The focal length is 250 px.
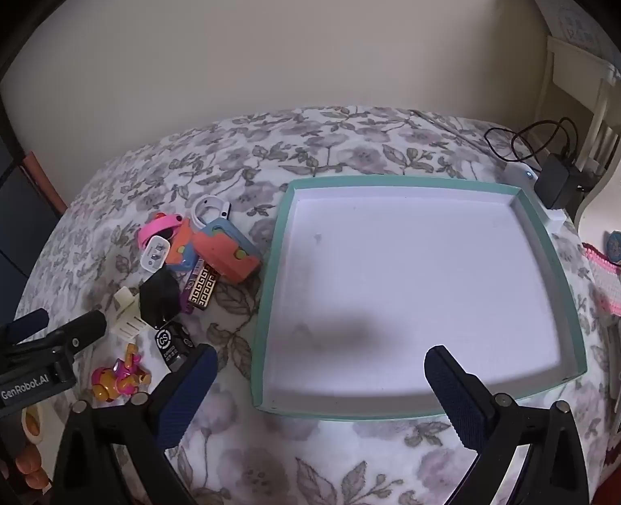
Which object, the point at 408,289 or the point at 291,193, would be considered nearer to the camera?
the point at 408,289

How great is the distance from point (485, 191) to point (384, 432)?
0.278 meters

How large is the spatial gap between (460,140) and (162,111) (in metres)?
0.723

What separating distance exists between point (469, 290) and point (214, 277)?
24.5cm

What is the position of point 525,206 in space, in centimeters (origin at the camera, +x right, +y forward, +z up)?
(25.9, 21.6, 6.4)

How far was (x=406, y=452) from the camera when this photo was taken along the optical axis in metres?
0.127

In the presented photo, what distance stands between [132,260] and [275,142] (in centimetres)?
29.7

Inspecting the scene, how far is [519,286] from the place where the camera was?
7.19 inches

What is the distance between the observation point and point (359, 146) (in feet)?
1.149

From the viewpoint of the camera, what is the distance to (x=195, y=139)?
49.4cm

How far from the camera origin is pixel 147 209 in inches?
14.23

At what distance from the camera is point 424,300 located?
196 millimetres

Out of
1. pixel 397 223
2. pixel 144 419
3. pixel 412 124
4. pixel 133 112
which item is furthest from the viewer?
pixel 133 112

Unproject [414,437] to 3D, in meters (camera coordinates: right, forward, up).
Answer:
(0.075, 0.133, -0.134)

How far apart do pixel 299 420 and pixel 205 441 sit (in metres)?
0.087

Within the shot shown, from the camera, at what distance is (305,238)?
256 millimetres

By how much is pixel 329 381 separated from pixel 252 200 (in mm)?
236

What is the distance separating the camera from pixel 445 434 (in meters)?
0.128

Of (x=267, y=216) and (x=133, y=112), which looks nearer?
(x=267, y=216)

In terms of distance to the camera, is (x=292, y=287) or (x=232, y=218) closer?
(x=292, y=287)

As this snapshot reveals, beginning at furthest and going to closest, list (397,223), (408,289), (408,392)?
(397,223)
(408,289)
(408,392)

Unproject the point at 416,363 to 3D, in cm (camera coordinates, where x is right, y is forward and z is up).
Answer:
(8.2, 16.7, -8.5)

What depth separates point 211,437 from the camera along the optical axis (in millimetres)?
153
